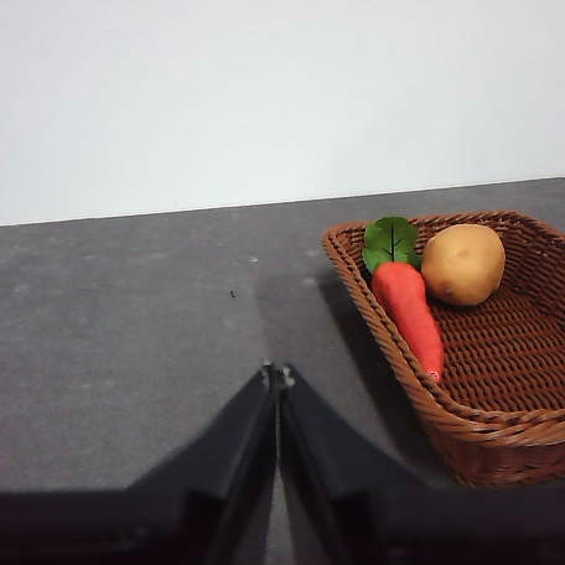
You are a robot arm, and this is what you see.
How far is the round yellow fruit near <464, 255> away from the red carrot near <398, 283> in cm? Use a full sentence.
The Euclidean distance from the round yellow fruit near <464, 255> to the red carrot near <398, 283> measures 5.7 cm.
Width of the round yellow fruit near <464, 255> please. (Unit: cm) Use a full sentence.
The round yellow fruit near <464, 255> measures 6.2 cm across.
